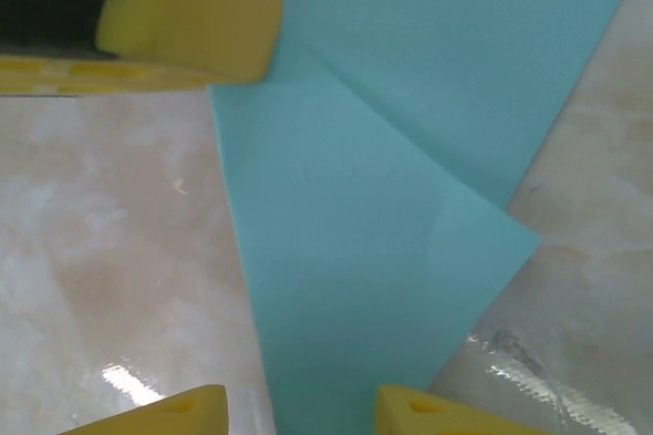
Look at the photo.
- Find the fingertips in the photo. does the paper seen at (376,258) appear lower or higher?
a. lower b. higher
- b
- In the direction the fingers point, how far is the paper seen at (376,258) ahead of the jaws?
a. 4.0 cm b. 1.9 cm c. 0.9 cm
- a
